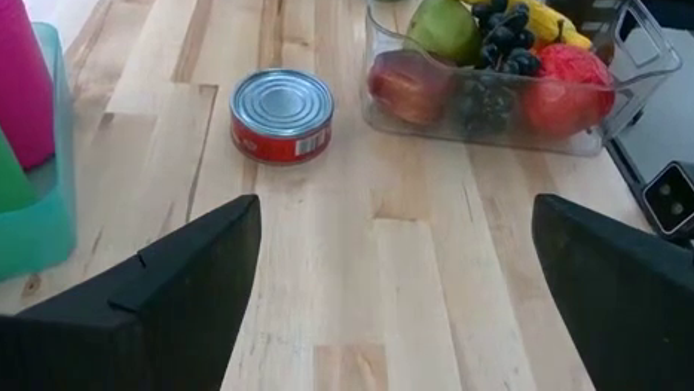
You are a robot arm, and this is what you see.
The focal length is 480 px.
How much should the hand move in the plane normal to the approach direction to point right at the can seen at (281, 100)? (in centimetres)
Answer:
Left: 7.2cm, down: 5.8cm.
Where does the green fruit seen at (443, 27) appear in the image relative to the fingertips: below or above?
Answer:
Above.
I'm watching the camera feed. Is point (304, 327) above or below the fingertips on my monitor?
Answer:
Below.
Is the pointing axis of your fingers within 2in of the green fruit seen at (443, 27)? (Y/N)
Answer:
N.
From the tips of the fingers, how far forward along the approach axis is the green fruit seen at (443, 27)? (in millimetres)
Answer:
354mm.
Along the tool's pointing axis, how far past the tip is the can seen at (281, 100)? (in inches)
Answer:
11.1in.
